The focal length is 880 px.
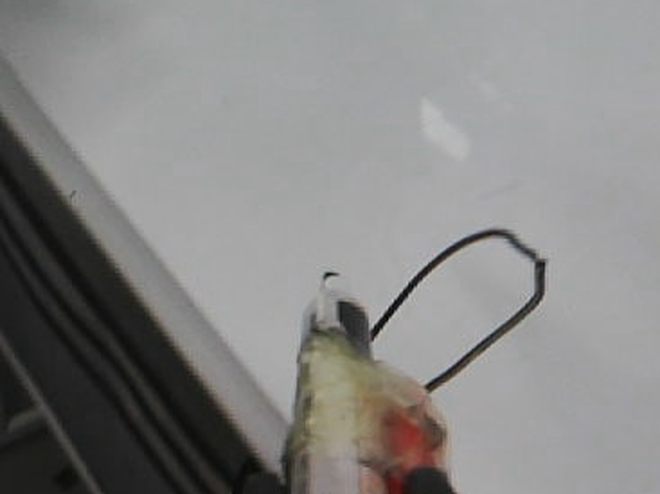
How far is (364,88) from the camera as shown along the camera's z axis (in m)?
0.365

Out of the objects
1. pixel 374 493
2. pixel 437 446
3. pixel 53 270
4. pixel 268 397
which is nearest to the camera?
pixel 374 493

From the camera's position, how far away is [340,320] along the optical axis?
163 millimetres

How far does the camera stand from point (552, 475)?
28.2cm

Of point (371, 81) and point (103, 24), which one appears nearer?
point (371, 81)

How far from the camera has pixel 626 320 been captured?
0.959 ft

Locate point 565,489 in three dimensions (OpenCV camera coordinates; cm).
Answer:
(7.6, 7.9, 28.0)

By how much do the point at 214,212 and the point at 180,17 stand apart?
0.326 feet

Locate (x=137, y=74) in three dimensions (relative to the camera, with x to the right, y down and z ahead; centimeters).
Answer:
(-8.5, -7.6, 40.0)

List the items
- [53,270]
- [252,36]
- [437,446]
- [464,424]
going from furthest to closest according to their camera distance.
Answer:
[53,270]
[252,36]
[464,424]
[437,446]

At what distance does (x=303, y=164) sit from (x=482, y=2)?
101 mm

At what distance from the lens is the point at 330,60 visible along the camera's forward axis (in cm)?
37.5

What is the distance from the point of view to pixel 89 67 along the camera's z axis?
0.415 metres

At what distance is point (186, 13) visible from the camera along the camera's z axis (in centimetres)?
40.5

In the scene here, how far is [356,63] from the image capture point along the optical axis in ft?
1.220

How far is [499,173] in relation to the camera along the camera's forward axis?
0.329m

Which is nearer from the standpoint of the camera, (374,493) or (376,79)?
(374,493)

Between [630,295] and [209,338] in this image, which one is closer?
[630,295]

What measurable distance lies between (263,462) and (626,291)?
148mm

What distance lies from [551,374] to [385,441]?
186 mm

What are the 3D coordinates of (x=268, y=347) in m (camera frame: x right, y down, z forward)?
(-0.024, 0.039, 0.342)

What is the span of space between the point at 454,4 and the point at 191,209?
5.45 inches

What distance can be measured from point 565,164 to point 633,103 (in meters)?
0.036
